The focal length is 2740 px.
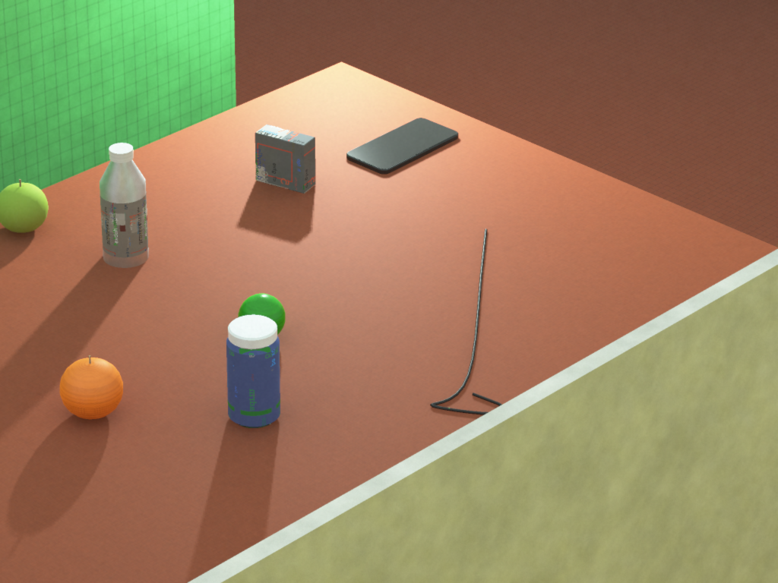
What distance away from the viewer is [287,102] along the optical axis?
3886 millimetres

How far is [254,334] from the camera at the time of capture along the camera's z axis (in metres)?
3.092

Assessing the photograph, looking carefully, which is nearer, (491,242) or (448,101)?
(491,242)

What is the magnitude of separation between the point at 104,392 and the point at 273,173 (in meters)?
0.623

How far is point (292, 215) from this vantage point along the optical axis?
359.5cm

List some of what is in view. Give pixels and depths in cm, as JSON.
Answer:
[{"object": "box", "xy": [285, 159], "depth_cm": 363.7}, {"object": "bottle", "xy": [123, 210], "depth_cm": 342.8}]

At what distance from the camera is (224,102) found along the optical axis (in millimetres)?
4217

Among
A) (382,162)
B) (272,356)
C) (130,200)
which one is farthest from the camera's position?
(382,162)

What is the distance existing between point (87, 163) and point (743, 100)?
171.0cm

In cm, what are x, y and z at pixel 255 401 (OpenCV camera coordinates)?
(-15.2, 12.6, 312.2)

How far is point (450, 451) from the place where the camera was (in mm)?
2490

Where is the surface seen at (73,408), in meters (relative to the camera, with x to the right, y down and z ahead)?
(-0.361, 0.133, 3.133)

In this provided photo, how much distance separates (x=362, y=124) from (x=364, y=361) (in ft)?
2.094

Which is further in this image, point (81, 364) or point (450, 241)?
point (450, 241)

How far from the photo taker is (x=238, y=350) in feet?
10.155

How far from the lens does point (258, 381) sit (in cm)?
310.9

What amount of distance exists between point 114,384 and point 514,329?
0.517 meters

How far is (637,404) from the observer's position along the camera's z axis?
269.6cm
